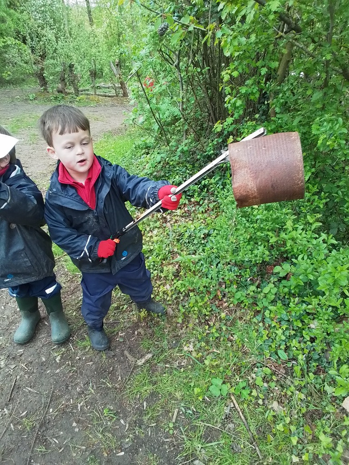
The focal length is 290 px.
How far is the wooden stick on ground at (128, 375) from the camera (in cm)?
237.3
